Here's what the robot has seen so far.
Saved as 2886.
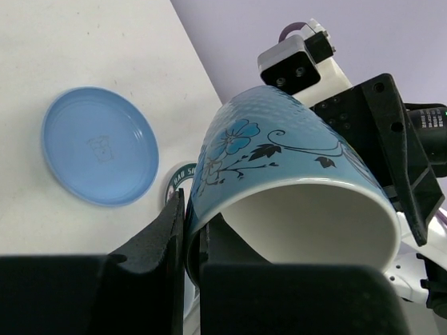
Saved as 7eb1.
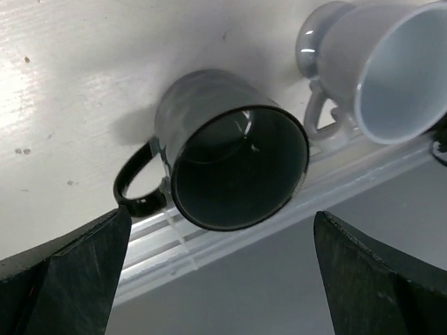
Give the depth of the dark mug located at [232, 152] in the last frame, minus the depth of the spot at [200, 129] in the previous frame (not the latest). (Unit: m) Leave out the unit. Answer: -0.432
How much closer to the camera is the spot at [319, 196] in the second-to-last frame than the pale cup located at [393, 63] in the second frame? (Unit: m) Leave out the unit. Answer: 0.086
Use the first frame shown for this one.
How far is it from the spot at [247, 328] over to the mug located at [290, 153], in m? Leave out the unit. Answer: 0.086
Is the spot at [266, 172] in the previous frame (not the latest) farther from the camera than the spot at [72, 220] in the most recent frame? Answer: No
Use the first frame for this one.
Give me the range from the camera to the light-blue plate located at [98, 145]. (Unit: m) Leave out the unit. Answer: 0.501
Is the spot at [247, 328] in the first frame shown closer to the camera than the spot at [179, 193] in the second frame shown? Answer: Yes
